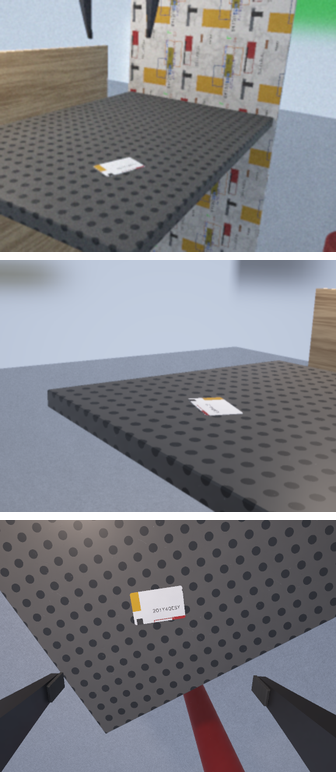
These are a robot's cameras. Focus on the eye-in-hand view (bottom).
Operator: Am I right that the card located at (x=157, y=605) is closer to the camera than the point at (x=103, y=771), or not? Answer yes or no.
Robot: yes
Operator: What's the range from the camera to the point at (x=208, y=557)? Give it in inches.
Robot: It's about 13.1 in away.
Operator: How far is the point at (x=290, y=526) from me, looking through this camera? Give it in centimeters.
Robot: The camera is 32.9 cm from the point at (x=290, y=526).
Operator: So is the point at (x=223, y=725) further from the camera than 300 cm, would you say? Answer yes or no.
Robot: no
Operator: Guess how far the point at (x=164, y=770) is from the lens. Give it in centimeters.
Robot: 157.0 cm.
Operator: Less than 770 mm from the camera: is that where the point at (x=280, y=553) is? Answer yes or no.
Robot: yes
